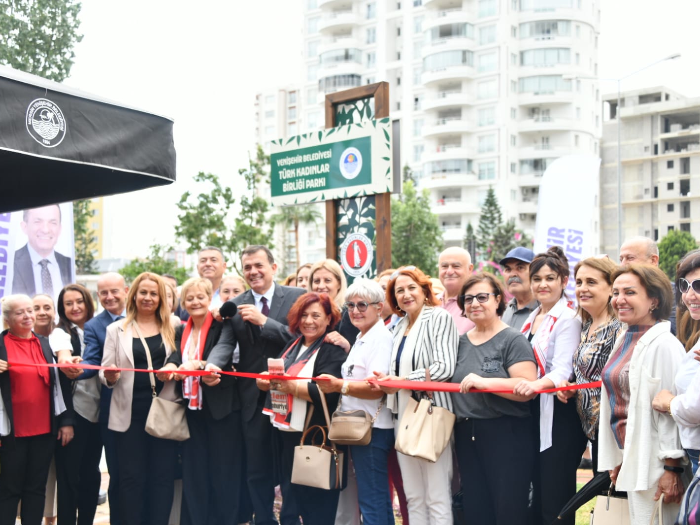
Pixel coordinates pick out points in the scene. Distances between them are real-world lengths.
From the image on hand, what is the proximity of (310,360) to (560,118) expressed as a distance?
7259cm

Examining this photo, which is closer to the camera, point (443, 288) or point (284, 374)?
point (284, 374)

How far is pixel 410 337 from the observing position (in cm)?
535

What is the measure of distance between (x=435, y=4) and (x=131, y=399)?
3004 inches

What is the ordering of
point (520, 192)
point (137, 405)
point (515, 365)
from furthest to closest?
1. point (520, 192)
2. point (137, 405)
3. point (515, 365)

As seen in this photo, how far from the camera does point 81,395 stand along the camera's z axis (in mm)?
6381

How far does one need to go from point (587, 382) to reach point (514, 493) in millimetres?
865

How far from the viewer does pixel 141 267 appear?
48.7 m

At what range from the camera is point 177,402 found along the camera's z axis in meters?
6.03

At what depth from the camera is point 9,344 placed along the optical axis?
233 inches

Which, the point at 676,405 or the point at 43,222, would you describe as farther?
the point at 43,222

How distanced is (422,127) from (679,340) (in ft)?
244

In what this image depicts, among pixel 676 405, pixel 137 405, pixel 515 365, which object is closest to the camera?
pixel 676 405

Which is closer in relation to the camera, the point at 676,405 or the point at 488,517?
the point at 676,405

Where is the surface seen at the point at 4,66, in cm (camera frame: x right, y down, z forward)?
(-188, -107, 402)

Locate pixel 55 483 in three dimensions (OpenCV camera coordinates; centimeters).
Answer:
(-259, 195, 652)

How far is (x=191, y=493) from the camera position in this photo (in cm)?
601

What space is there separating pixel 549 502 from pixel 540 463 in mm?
260

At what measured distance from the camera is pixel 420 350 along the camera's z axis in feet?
17.2

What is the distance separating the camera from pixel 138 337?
6.16m

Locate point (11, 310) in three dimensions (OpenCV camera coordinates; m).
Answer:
(-2.71, 0.38, 5.91)

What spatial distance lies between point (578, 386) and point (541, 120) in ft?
238

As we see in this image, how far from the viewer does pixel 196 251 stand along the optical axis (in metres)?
37.2
